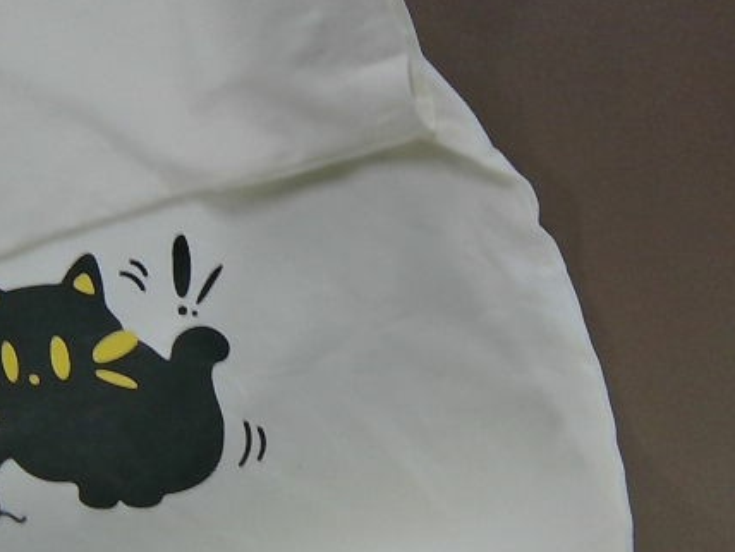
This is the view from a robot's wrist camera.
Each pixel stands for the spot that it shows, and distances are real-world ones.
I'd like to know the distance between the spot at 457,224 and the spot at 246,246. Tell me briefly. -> roughly 9.3 cm
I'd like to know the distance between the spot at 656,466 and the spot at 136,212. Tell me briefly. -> roughly 24.3 cm
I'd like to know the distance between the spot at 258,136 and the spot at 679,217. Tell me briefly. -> roughly 16.9 cm
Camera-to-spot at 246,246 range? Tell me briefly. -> Around 34.3 cm.
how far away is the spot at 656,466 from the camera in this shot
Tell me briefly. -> Somewhere near 30.3 cm.
